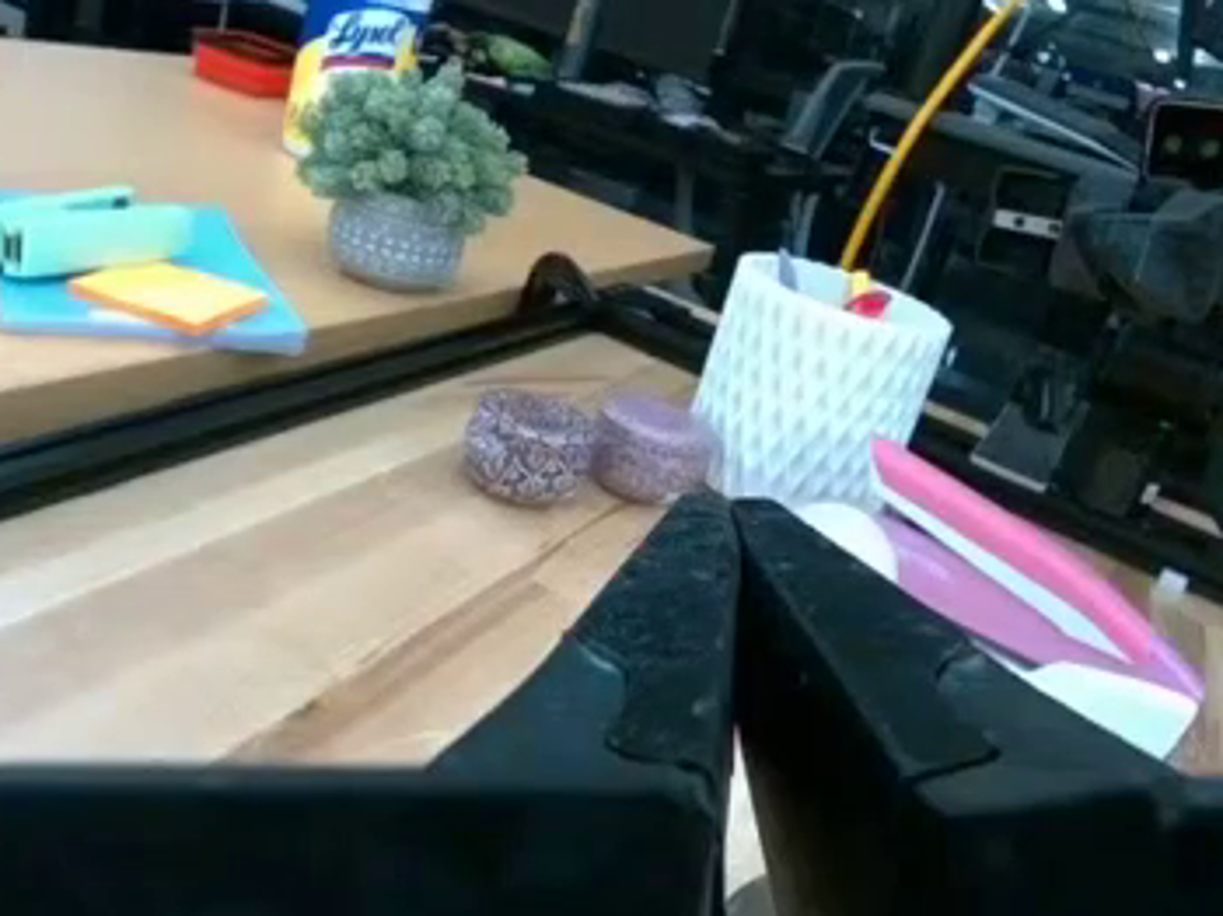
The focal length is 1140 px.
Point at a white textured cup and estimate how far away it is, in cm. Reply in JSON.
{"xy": [819, 372], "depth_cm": 58.1}
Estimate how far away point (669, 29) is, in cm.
363.2
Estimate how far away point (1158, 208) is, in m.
0.55
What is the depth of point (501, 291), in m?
0.85
